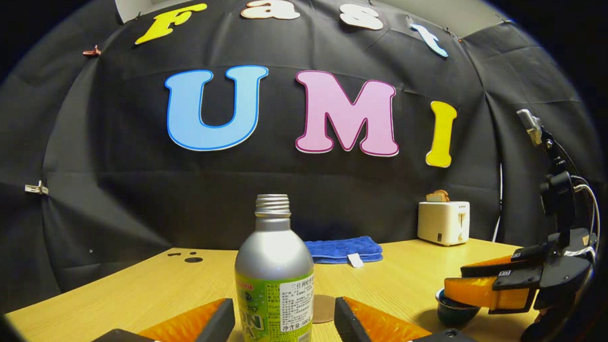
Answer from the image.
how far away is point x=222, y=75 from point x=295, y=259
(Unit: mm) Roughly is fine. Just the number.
585
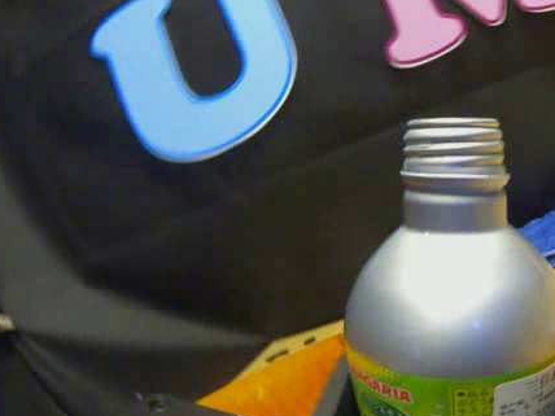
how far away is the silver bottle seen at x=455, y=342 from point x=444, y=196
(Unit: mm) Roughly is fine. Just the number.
39
